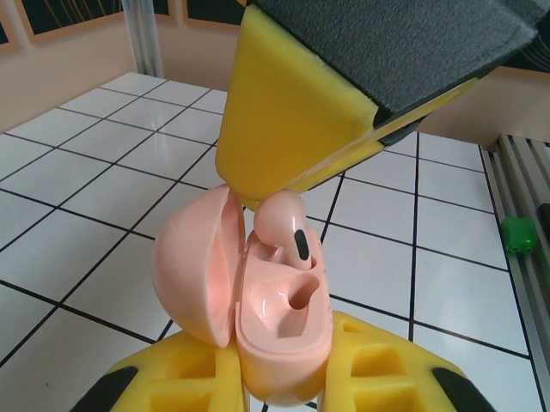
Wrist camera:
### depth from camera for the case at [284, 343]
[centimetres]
6.5 centimetres

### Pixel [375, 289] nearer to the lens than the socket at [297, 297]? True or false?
false

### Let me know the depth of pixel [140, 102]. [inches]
24.2 inches

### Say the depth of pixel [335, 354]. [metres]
0.067 metres

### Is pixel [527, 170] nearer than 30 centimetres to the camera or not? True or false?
false

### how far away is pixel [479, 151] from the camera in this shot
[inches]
21.9 inches

